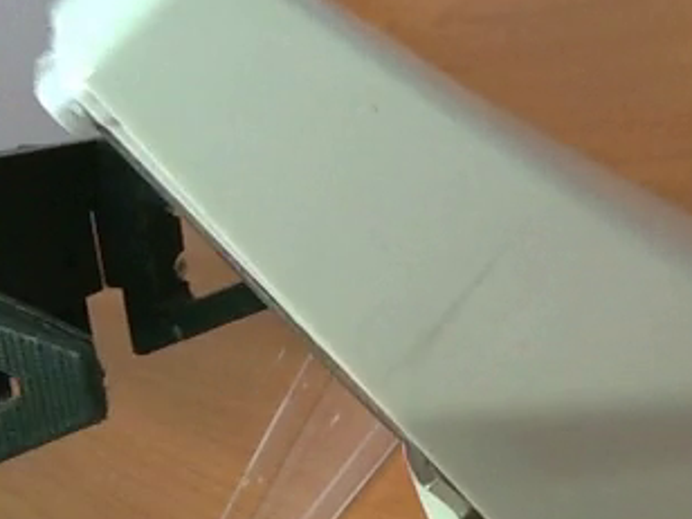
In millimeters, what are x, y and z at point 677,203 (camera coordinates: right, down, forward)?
(117, -20, 298)

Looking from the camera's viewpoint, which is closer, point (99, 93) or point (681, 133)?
point (99, 93)

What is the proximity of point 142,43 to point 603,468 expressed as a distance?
0.331 feet

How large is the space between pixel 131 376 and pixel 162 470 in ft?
0.317

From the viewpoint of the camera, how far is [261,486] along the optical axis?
14.79 inches

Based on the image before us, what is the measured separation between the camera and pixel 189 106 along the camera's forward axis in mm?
121

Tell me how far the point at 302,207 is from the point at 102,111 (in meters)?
0.029

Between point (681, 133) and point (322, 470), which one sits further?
point (322, 470)

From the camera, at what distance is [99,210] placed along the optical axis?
273mm

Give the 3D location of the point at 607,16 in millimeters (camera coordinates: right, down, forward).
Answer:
(120, -111, 394)

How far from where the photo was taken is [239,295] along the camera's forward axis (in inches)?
10.13

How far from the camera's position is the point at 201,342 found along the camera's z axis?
0.486 meters

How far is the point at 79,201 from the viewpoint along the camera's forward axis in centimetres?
26.7

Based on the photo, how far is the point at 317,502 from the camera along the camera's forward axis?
1.128 feet

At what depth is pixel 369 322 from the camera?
5.25 inches

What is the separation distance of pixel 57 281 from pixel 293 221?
0.158 metres

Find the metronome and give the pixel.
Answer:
[522, 378]

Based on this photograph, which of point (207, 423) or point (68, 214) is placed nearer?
point (68, 214)
